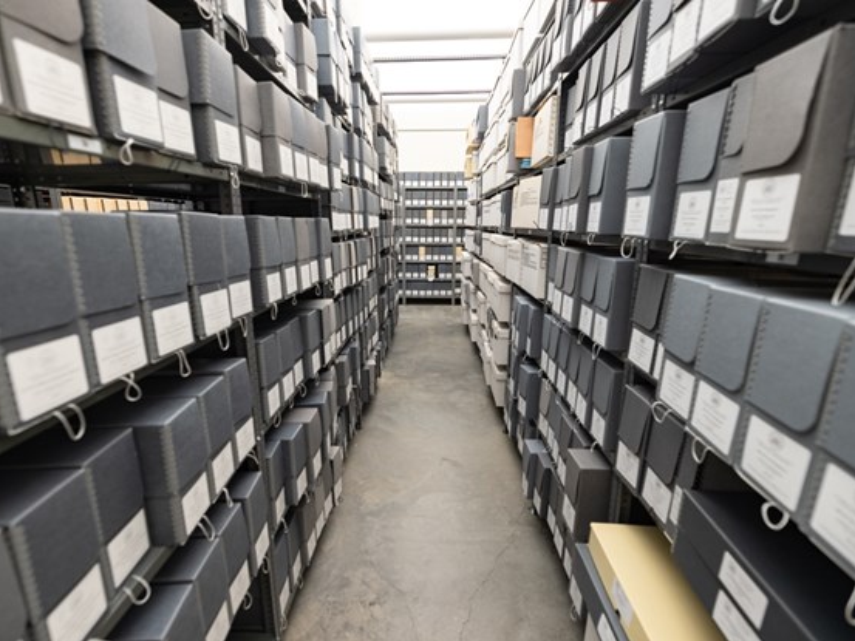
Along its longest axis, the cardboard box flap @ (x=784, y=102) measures 6 inches.
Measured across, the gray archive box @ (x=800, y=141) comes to 4 inches.
